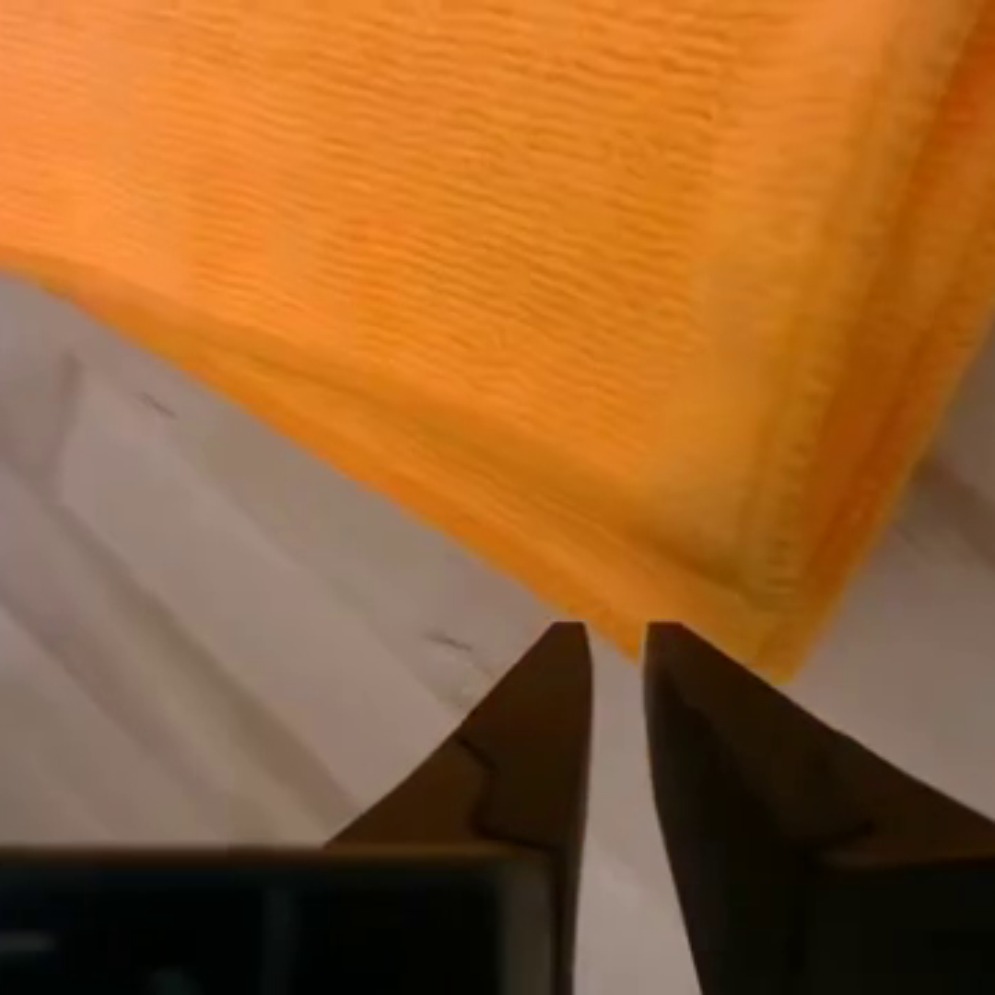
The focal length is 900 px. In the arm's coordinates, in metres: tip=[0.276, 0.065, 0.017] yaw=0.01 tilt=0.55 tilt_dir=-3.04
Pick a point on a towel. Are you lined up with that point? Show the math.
Towel: pixel (579, 247)
Spot straight below the gripper: (689, 593)
Offset right in the image ≈ -0.017 m
Offset up in the image ≈ 0.045 m
Image right, in the arm's axes = (cos(yaw), sin(yaw)) = (cos(0.01), sin(0.01)) = (1.000, 0.010)
Image up, in the arm's axes = (-sin(yaw), cos(yaw)) = (-0.010, 1.000)
Move = offset right * image right + offset up * image up = -0.017 * (1.000, 0.010) + 0.045 * (-0.010, 1.000) = (-0.017, 0.045) m
Goal = tip + move = (0.276, 0.065) + (-0.017, 0.045) = (0.259, 0.110) m
Distance to move = sqrt((-0.017)^2 + 0.045^2) = 0.048 m
Lined up (within 0.02 m)? 0.048 >= 0.02, so no
